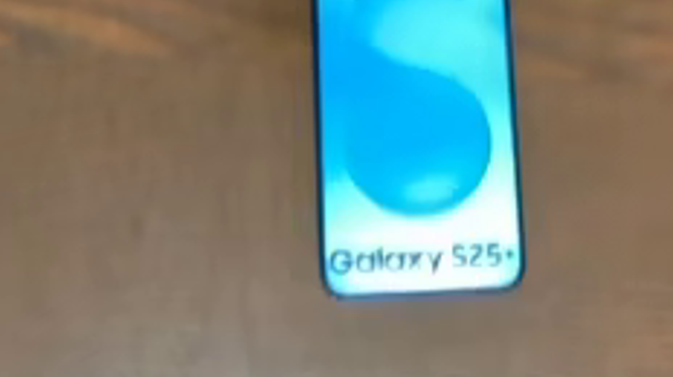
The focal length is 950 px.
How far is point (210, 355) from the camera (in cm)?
33.8
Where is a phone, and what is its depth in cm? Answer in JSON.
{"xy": [413, 1], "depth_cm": 36.1}
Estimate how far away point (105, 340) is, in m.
0.336
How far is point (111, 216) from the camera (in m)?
0.344
